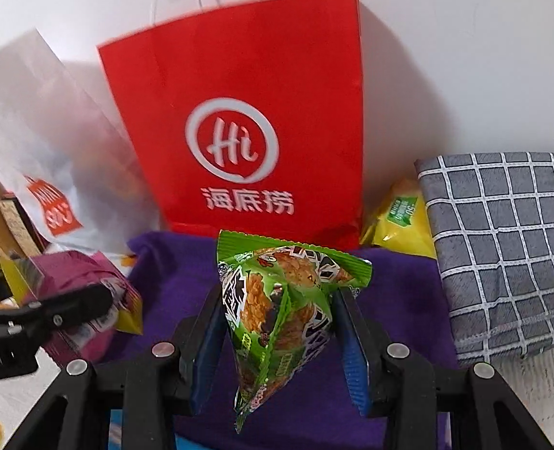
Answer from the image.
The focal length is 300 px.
* **range to the surface at (174, 279):** 338 millimeters
* **closer: the surface at (73, 341) or the surface at (518, 210):** the surface at (73, 341)
* **which nearer the surface at (428, 314) or the surface at (407, 194):** the surface at (428, 314)
* **the surface at (347, 20) camera range:** 163 millimeters
* **spatial distance the surface at (428, 314) to the surface at (174, 279):** 279 millimeters
* **estimated depth of the surface at (60, 172):** 263 millimeters
* **3D dist the surface at (347, 20) to the surface at (407, 194):** 213 millimeters
